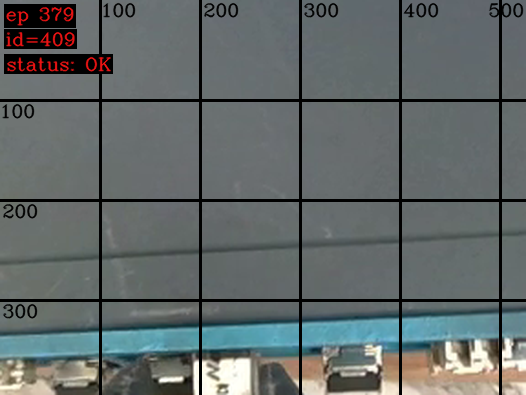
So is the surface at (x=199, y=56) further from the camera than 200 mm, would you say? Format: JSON {"answer": false}
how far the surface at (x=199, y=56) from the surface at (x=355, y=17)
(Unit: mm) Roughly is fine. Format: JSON {"answer_mm": 35}
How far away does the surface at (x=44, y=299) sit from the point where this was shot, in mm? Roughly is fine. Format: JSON {"answer_mm": 150}
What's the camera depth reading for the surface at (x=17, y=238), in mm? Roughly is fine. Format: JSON {"answer_mm": 155}
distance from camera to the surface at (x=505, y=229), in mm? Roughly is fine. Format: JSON {"answer_mm": 148}
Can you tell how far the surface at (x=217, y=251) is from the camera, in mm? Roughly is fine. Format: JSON {"answer_mm": 151}
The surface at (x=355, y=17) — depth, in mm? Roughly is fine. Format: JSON {"answer_mm": 165}
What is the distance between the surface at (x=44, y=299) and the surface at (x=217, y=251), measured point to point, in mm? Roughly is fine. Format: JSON {"answer_mm": 39}
